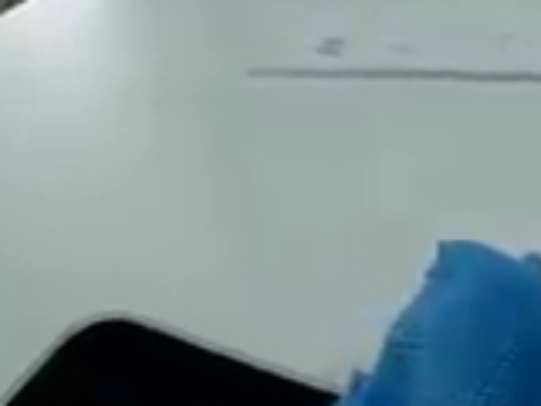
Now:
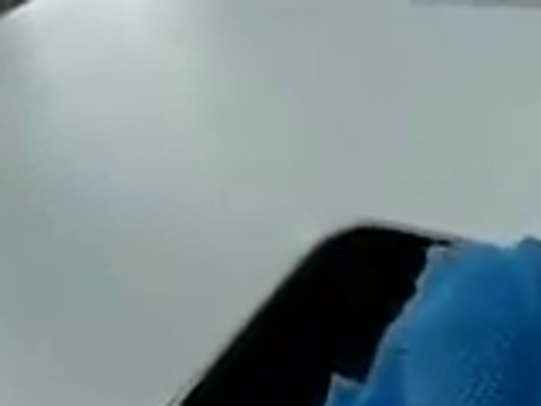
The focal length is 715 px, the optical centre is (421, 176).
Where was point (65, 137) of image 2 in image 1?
out of view
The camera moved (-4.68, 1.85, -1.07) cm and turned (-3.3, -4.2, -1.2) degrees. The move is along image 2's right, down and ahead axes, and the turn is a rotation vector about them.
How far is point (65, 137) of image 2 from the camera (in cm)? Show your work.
Match in image 1: out of view, so can't triangulate
Depth: about 32.4 cm
